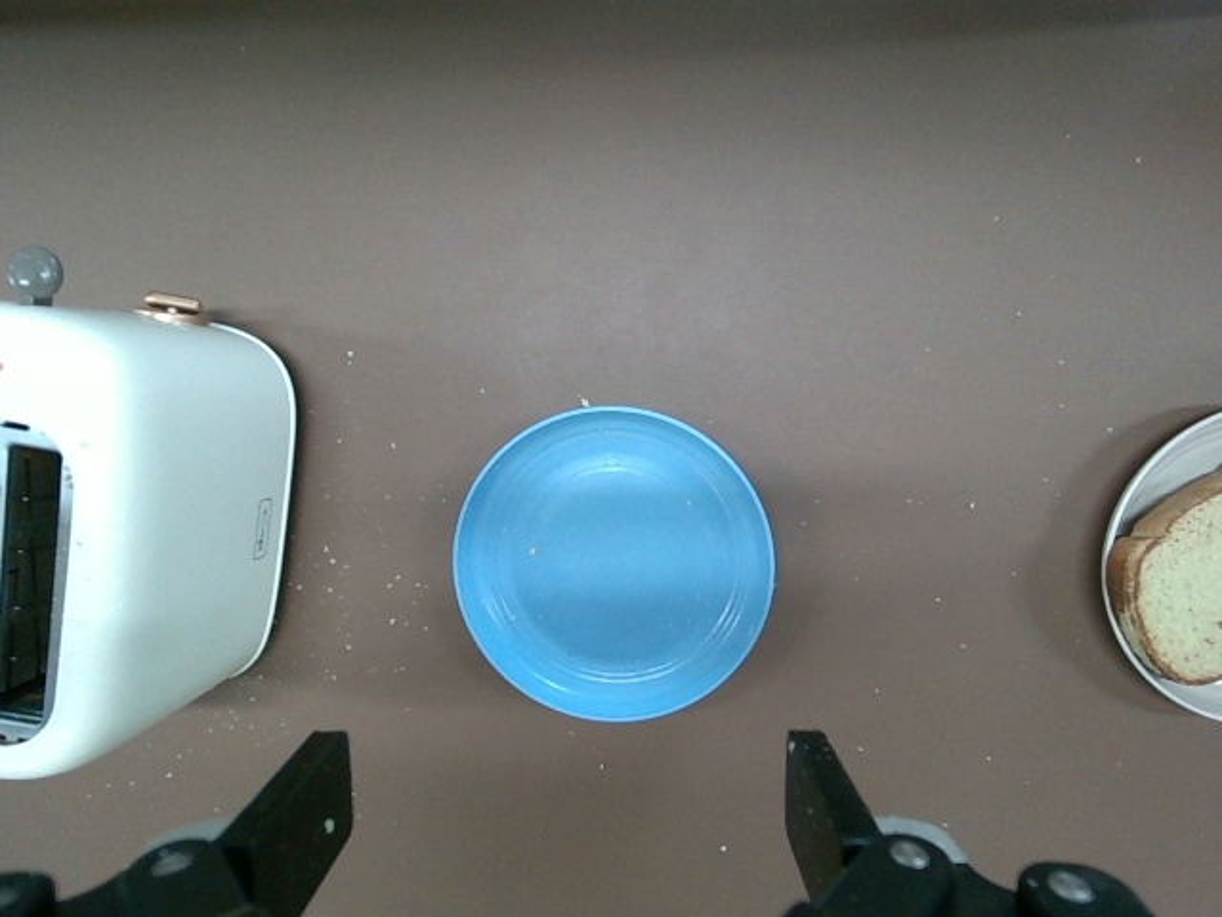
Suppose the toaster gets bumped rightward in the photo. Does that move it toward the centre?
Yes.
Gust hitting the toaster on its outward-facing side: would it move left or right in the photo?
Right.
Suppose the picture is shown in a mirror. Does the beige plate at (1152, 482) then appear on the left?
Yes.
